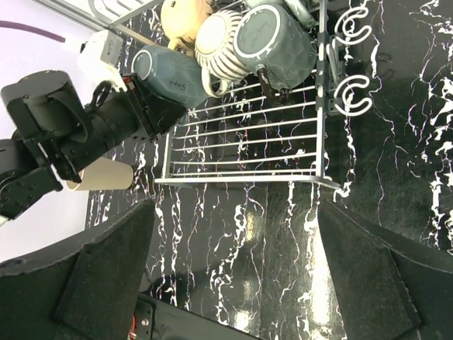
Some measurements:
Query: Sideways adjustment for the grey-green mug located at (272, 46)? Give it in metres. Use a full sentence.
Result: Laterally, the grey-green mug located at (272, 46) lies away from the gripper tips by 0.044 m to the right.
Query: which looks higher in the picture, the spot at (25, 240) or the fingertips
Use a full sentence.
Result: In the picture, the fingertips appear higher than the spot at (25, 240).
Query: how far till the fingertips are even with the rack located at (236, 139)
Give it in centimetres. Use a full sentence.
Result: In the pointing direction, the distance still to close between the jaws and the rack located at (236, 139) is 31.1 cm.
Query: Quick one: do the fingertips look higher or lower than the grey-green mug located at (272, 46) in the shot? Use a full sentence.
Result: The fingertips are lower in the shot.
